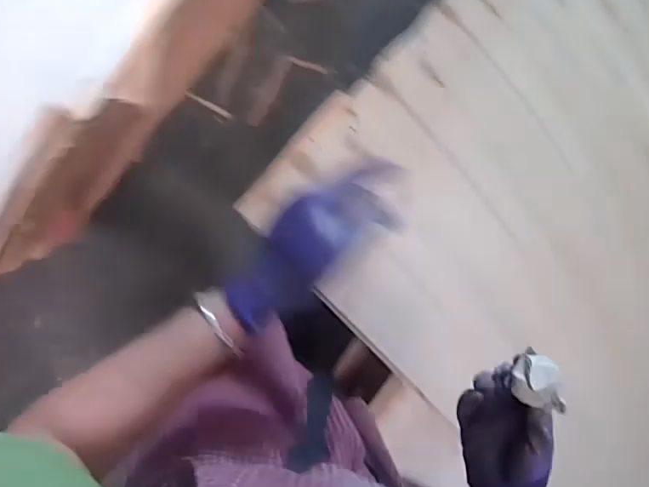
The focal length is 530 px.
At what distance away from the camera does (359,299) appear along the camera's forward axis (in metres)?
0.845

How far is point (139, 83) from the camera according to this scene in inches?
13.20

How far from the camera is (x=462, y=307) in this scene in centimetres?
86.3

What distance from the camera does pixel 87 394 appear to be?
1.155 feet

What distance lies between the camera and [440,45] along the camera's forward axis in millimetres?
849

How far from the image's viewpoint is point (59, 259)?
1.207 metres

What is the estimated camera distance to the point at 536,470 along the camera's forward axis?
390mm

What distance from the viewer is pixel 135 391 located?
1.183 ft

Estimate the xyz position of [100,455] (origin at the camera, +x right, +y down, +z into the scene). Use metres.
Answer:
(-0.166, 0.170, 0.358)

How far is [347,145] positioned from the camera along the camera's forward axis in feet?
2.643
